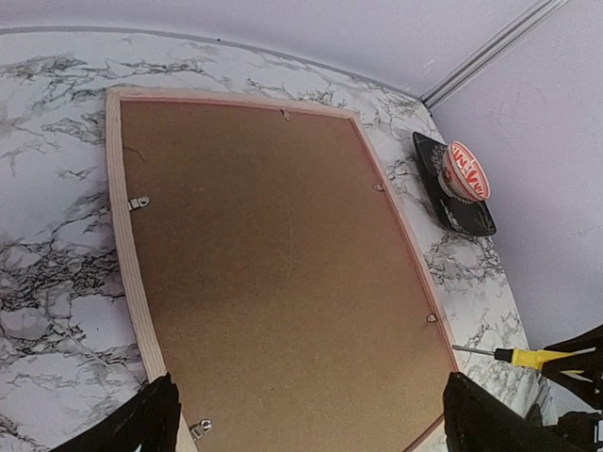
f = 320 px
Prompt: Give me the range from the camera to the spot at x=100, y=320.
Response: about 19cm

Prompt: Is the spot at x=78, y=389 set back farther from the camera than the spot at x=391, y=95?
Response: no

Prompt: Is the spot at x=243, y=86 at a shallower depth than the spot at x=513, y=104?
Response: yes

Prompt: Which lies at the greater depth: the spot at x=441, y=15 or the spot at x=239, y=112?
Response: the spot at x=441, y=15

